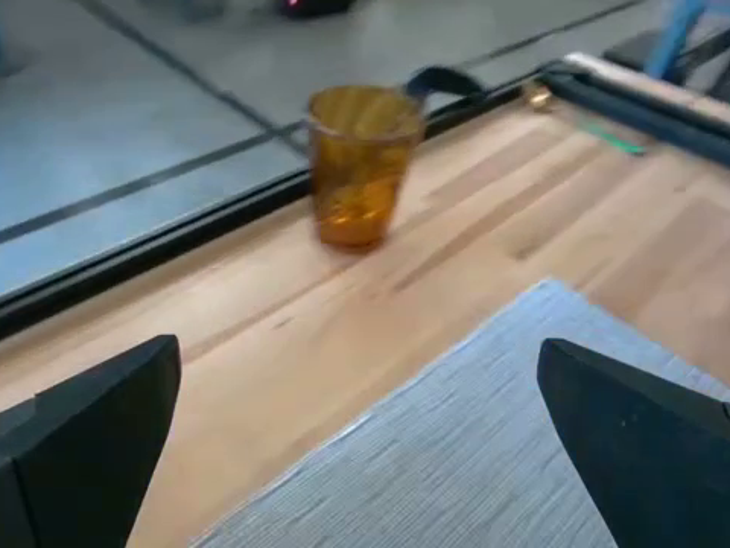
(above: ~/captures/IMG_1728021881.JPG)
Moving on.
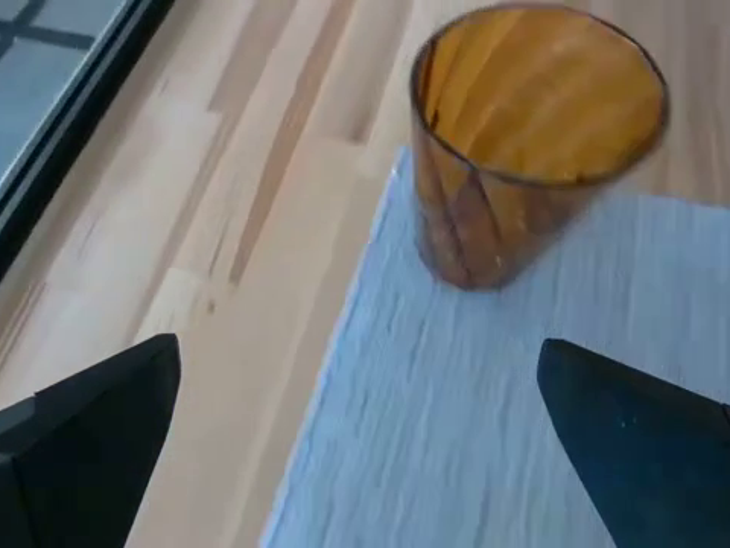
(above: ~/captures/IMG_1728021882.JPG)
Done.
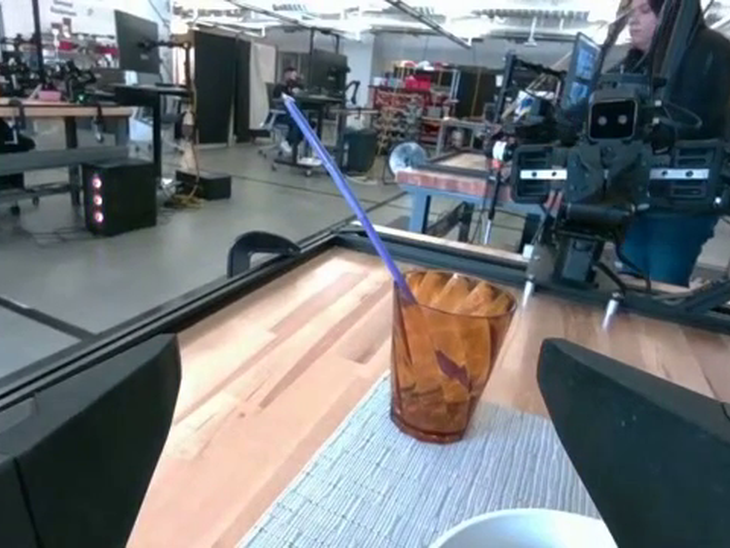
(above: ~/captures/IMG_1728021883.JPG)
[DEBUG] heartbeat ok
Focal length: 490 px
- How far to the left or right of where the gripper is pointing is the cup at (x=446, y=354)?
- Right: 0.075 m
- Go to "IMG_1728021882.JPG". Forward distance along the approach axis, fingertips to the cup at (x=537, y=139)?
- 0.144 m
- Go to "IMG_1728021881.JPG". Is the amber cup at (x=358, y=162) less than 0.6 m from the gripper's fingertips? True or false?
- True
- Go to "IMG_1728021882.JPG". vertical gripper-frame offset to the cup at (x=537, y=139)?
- Up: 0.038 m
